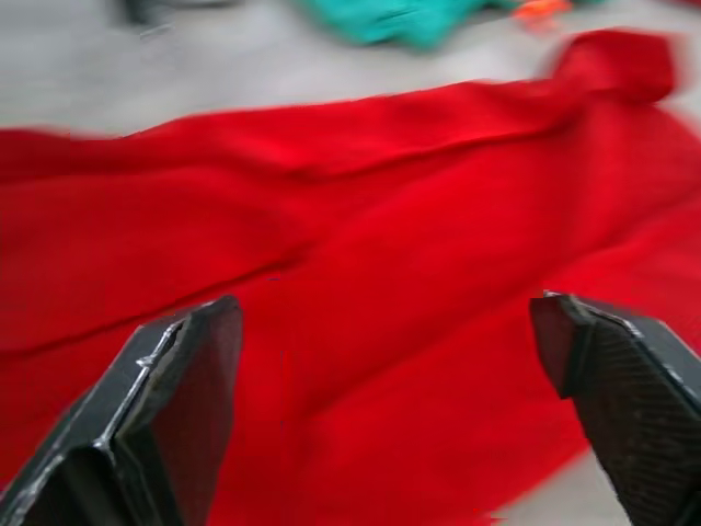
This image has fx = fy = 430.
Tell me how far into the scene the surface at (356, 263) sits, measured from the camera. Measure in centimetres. Approximately 18.1 cm.
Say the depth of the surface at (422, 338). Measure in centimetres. Approximately 16.3 cm.
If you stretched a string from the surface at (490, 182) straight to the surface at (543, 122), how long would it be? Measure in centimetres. Approximately 6.5 cm.
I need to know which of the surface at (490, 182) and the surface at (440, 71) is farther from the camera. The surface at (440, 71).
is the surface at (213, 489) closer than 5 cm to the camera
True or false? False.
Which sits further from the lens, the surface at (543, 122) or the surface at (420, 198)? The surface at (543, 122).
